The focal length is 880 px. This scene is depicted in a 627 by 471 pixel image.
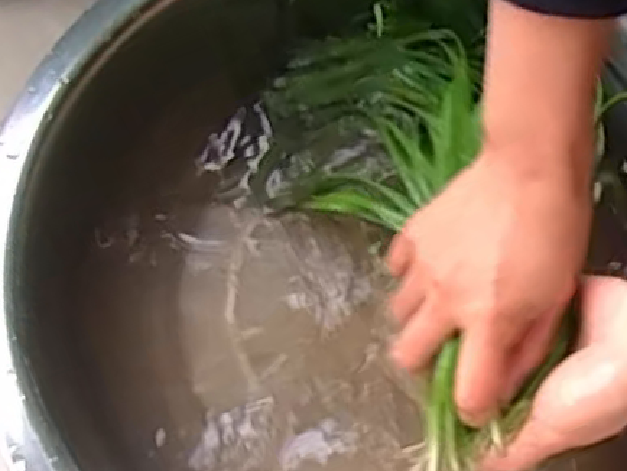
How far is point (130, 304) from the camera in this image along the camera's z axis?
46.1cm

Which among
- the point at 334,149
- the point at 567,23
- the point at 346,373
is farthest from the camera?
the point at 334,149

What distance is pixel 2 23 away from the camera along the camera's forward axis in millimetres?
541

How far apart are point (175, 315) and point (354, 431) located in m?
0.113

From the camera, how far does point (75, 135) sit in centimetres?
42.8

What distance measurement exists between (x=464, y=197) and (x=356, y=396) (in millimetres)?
119

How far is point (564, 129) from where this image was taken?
1.191 feet

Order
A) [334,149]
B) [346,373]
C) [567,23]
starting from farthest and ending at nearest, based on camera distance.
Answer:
[334,149] > [346,373] > [567,23]

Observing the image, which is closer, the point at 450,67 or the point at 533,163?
the point at 533,163

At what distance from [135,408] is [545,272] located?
8.46 inches

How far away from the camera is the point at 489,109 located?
377 millimetres

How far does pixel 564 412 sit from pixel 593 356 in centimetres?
2.8

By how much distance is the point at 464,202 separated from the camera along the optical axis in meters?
0.399

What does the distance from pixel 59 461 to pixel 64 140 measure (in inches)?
5.89

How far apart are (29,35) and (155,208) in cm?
14.7

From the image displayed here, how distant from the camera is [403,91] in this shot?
490 millimetres

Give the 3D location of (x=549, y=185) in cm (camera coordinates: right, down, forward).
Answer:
(10.1, -2.1, 37.3)

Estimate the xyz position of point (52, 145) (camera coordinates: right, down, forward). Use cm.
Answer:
(-12.1, -4.2, 41.5)

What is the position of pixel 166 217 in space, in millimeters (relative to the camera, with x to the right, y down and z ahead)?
(-79, -10, 482)

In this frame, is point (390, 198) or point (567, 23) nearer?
point (567, 23)

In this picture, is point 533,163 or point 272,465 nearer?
point 533,163

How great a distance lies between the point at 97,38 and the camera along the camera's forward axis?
427 millimetres

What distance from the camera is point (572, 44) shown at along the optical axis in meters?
0.347
